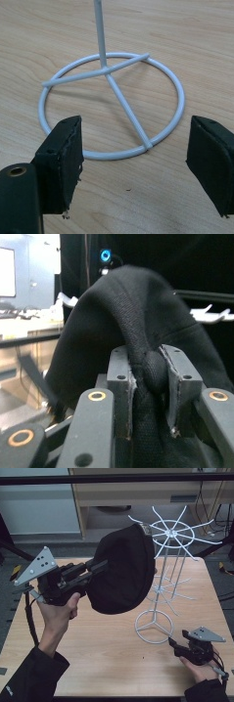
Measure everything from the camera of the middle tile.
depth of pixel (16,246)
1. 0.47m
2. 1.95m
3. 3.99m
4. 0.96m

3. 3.99m

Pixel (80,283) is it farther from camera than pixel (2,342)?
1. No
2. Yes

2. Yes

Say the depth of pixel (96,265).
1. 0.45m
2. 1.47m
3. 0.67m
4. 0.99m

2. 1.47m

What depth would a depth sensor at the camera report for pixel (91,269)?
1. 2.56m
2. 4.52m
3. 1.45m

3. 1.45m

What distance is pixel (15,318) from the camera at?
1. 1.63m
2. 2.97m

1. 1.63m

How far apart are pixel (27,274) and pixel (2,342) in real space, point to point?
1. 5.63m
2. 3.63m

2. 3.63m

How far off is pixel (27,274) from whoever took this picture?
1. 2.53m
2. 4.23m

2. 4.23m

